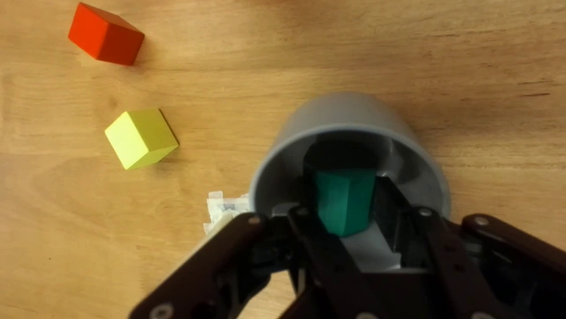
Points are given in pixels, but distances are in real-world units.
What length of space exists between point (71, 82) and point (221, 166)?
0.164 m

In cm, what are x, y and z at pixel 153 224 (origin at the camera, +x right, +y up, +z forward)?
(-10.9, -5.3, 27.1)

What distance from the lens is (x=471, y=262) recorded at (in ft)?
0.298

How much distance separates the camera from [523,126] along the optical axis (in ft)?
0.559

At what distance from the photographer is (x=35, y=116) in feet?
1.009

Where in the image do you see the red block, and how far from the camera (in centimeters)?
[106, 37], 22.5 centimeters

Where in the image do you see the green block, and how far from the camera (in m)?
(344,204), 0.155 m

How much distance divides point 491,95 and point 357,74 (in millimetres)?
73

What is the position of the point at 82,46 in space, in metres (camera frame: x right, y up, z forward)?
(-0.144, 0.082, 0.231)

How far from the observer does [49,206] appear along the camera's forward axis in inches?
12.42

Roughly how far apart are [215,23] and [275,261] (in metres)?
0.177

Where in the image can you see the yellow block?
(141, 139)

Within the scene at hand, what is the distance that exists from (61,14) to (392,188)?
30.7cm

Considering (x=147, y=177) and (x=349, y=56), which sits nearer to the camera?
(x=349, y=56)

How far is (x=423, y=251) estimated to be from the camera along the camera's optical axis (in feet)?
0.345

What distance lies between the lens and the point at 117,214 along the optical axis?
284 millimetres

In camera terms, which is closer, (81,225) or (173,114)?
(173,114)

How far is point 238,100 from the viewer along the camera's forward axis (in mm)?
228

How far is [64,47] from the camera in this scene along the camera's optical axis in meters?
0.282

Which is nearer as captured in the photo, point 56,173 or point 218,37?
point 218,37
